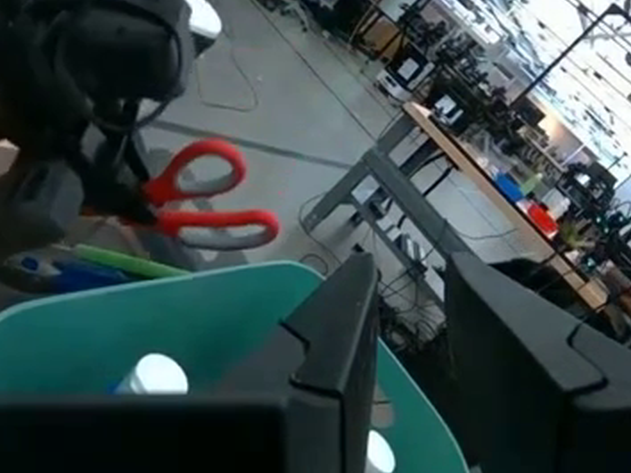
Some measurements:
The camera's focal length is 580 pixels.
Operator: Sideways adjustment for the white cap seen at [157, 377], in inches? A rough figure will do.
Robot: 4 inches to the left
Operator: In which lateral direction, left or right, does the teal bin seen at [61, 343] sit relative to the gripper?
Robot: Left
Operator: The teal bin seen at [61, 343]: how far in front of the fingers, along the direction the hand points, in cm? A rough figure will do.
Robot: Approx. 10 centimetres
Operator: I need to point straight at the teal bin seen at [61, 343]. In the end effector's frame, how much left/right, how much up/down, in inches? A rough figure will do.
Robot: 5 inches to the left / 4 inches down
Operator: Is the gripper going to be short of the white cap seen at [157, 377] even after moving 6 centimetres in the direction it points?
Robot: Yes
